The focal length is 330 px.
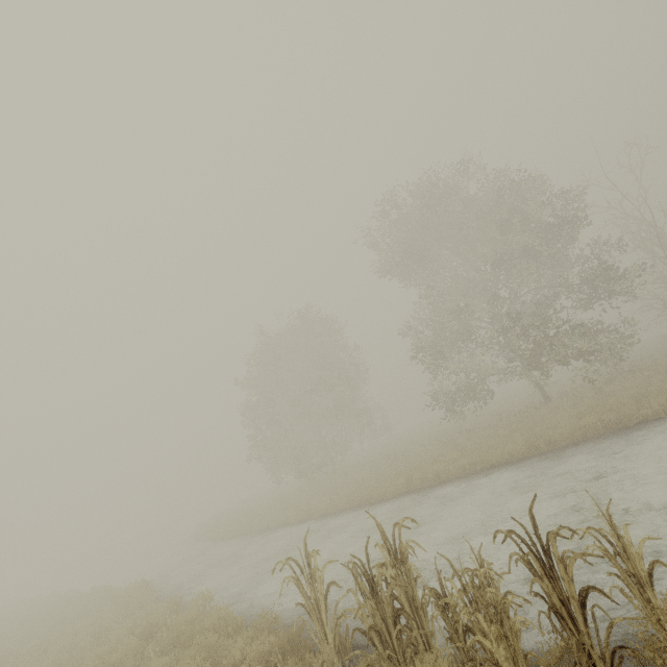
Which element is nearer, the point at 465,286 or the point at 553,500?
the point at 553,500

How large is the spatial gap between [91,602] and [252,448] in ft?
45.5

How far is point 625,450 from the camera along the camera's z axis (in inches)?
381

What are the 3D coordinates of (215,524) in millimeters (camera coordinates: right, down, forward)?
(-9776, 15805, 27562)

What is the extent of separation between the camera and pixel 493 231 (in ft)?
59.3

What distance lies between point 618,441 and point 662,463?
272cm

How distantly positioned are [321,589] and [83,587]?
113 feet

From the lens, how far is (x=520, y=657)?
3221mm

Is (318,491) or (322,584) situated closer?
(322,584)

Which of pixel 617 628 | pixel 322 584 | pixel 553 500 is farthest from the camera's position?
pixel 553 500

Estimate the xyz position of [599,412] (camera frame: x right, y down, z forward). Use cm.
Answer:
(1047, 309, 1311)

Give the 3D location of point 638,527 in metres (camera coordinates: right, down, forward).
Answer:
(5.52, 3.52, 6.04)

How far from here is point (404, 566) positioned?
4676mm

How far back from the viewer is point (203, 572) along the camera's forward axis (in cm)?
1547

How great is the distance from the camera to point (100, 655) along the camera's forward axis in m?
8.82

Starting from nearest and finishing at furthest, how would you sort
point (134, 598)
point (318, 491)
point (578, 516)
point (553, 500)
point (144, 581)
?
point (578, 516) → point (553, 500) → point (134, 598) → point (144, 581) → point (318, 491)

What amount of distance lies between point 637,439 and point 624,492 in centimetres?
378

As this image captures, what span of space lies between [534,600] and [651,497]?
12.8 feet

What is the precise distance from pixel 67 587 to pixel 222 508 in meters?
25.9

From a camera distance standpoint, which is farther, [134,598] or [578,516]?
[134,598]

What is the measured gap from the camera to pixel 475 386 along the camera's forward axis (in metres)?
22.4

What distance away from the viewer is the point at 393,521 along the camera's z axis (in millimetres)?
11906

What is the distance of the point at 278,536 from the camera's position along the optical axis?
16.8 metres
